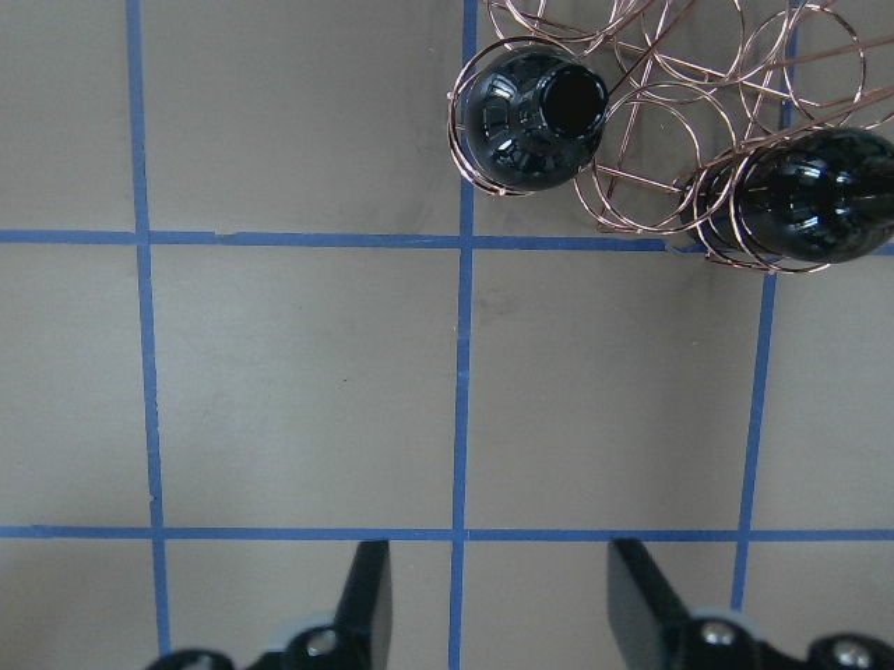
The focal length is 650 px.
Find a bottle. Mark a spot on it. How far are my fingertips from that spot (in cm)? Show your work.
Where the fingertips would meet: at (497, 568), depth: about 16.0 cm
Bottle: at (535, 105), depth: about 24.1 cm
Ahead = object depth - fingertip depth = 24.1 - 16.0 = 8.1 cm
Right of the fingertips: about 2.0 cm
Down from the fingertips: about -14.3 cm
Total distance = sqrt(ahead^2 + right^2 + down^2) = sqrt(8.1^2 + 2.0^2 + (-14.3)^2) = 16.6 cm
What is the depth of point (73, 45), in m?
0.467
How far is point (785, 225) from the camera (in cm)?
34.3
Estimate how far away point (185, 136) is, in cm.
48.0
